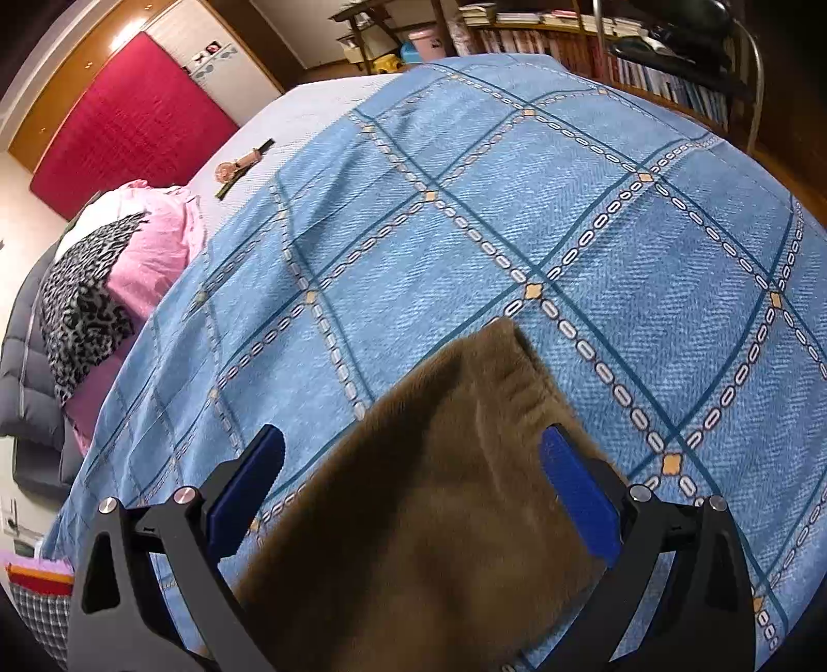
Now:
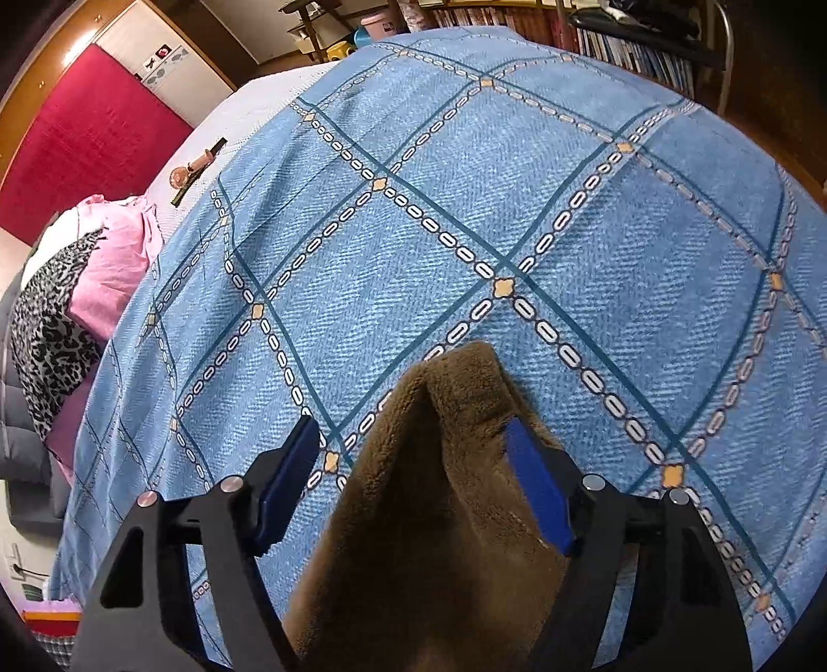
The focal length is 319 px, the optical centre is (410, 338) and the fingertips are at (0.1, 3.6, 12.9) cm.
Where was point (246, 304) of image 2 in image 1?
[300, 290]
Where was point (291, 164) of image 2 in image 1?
[350, 170]
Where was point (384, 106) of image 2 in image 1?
[437, 125]
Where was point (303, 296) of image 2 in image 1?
[355, 287]
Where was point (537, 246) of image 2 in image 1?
[564, 258]
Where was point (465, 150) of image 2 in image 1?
[508, 172]
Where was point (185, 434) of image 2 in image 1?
[224, 403]
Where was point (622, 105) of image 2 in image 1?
[647, 138]
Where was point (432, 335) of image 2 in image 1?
[471, 326]
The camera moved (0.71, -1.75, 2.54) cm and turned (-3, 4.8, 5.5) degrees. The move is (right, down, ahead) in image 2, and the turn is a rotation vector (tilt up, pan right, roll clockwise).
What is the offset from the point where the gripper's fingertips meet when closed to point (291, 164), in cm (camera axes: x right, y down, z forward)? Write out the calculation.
Same point in image 1: (350, 170)
Lens distortion: too large to triangulate
Estimated depth ≈ 23.3 cm
Right of the camera ≈ -10.3 cm
Down from the camera ≈ -15.2 cm
From the fingertips = (right, down, depth) − fingertips = (-10.3, -15.2, 23.3) − (0.1, 3.6, 12.9) = (-10.4, -18.8, 10.4) cm
Is that point where the fingertips would close? no
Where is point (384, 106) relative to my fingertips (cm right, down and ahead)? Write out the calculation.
Same point in image 1: (437, 125)
Lens distortion: too large to triangulate
Estimated depth ≈ 22.0 cm
Right of the camera ≈ -2.2 cm
Down from the camera ≈ -20.0 cm
From the fingertips = (right, down, depth) − fingertips = (-2.2, -20.0, 22.0) − (0.1, 3.6, 12.9) = (-2.3, -23.6, 9.1) cm
Is that point where the fingertips would close? no
